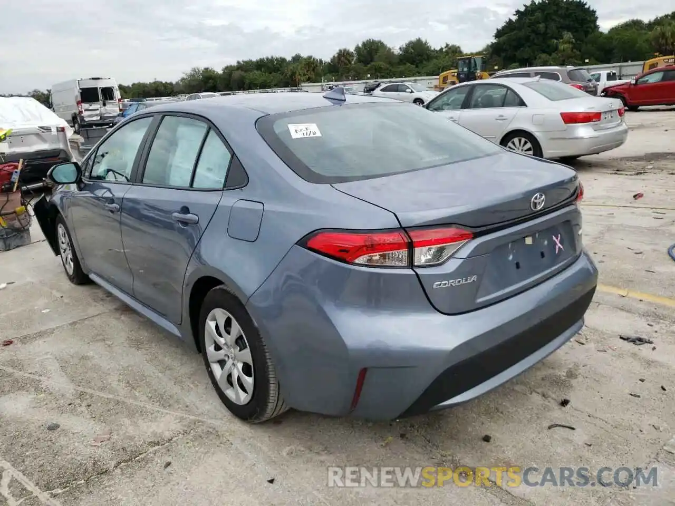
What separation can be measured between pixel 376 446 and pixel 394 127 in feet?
5.67

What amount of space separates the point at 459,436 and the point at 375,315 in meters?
0.96

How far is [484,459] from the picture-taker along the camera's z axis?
8.40 ft

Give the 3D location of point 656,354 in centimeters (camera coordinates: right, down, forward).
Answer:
(193, 61, 338)

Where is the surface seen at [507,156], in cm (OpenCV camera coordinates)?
(93, -53, 307)

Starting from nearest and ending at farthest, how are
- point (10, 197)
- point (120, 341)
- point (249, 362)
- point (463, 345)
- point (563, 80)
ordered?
point (463, 345) → point (249, 362) → point (120, 341) → point (10, 197) → point (563, 80)

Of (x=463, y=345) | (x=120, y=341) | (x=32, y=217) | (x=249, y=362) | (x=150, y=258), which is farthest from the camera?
(x=32, y=217)

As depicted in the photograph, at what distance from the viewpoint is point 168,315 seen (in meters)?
3.37

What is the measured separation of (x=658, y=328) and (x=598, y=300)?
546 millimetres

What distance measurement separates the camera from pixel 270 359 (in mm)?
2551

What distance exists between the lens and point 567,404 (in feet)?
9.64

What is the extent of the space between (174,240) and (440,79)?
36.2m

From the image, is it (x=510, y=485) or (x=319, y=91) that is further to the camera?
(x=319, y=91)

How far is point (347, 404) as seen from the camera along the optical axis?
2.34 m

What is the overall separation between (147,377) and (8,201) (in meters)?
4.35

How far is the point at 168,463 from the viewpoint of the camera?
2.64 meters

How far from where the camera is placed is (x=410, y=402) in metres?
2.26

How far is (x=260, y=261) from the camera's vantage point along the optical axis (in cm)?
248

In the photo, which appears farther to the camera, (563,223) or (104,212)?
(104,212)

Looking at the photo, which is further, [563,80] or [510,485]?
[563,80]

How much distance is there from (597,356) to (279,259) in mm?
2178

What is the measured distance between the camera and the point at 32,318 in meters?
4.55

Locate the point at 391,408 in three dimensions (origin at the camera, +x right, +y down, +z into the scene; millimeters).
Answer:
(219, 637, 2291)
